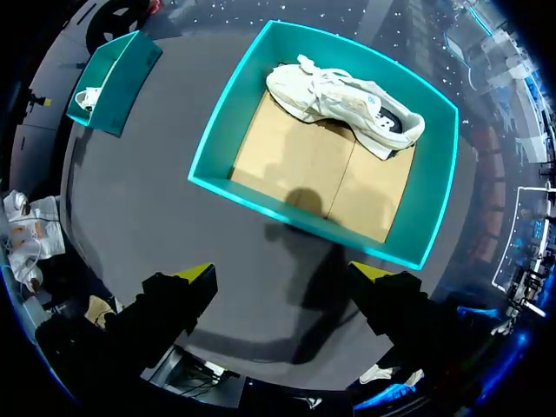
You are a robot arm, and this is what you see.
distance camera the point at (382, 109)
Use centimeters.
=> 27.6 centimeters.
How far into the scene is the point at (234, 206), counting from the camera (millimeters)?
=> 365 millimeters.
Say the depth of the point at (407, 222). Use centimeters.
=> 29.0 centimeters.
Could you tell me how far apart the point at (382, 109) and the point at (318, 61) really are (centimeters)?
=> 15.3 centimeters.
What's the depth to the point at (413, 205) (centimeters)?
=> 28.5 centimeters.
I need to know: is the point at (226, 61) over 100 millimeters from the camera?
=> Yes.
